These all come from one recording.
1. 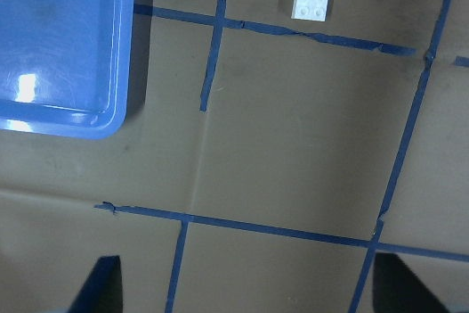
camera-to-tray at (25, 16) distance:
44.4 cm
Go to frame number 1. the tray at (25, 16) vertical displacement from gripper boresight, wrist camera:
up: 13.7 cm
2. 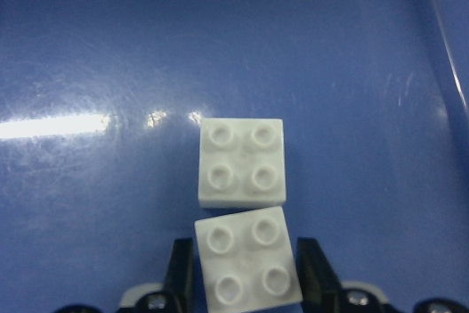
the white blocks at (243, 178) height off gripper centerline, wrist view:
up: 3.6 cm
